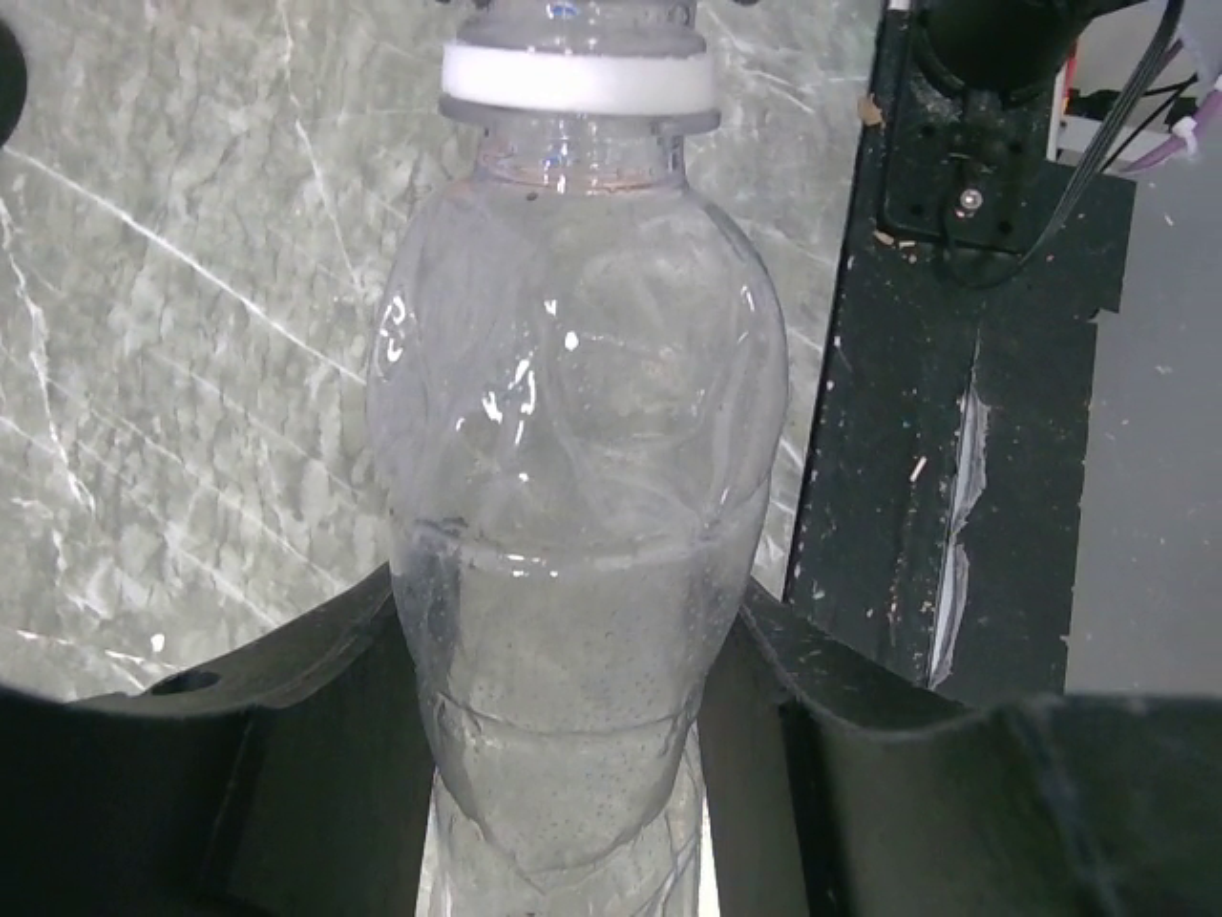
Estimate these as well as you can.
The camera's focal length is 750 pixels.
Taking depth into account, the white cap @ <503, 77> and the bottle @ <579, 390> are 1.3 inches apart.
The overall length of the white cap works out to 1.2 inches.
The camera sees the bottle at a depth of 3.1 inches.
